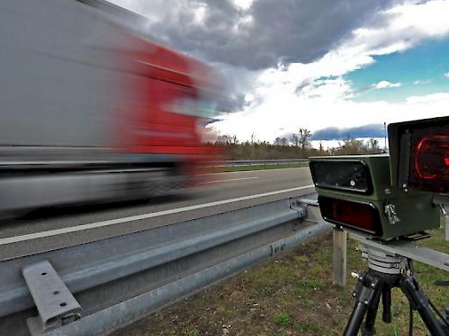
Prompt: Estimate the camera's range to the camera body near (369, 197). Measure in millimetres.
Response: 1024 mm

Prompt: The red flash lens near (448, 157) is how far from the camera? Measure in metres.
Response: 0.862 m

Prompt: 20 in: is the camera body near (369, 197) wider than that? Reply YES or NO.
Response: NO

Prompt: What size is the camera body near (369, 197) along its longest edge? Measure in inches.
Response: 15.4 in

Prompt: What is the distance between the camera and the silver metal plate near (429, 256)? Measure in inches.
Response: 40.9 in

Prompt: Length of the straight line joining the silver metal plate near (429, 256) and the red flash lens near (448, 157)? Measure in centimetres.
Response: 31.5 cm

